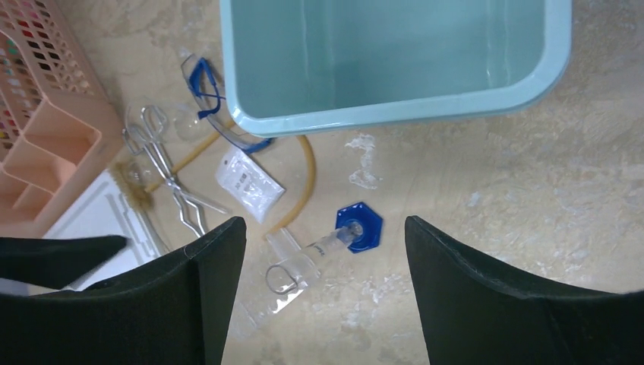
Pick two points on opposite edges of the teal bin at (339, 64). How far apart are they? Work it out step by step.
True size: about 21.0 cm
Edges: (225, 68), (564, 68)
Size in pixels = 564 - 225 = 339 px
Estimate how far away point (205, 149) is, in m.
0.445
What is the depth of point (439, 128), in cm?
32.3
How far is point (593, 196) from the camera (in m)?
0.278
